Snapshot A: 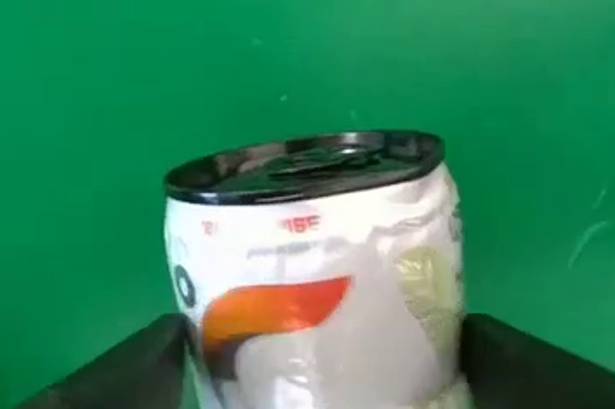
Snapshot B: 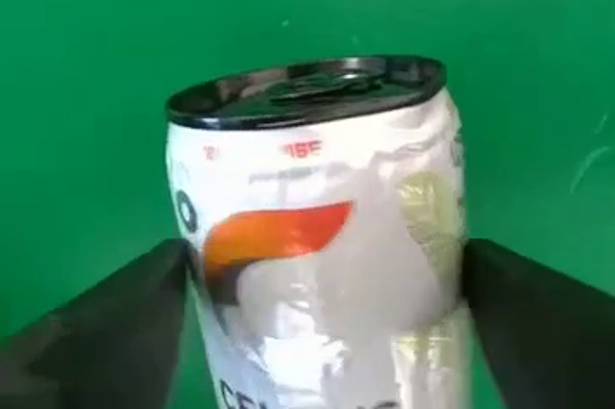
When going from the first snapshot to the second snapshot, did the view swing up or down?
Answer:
down
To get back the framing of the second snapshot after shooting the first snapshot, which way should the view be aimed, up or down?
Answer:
down
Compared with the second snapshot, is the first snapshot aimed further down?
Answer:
no
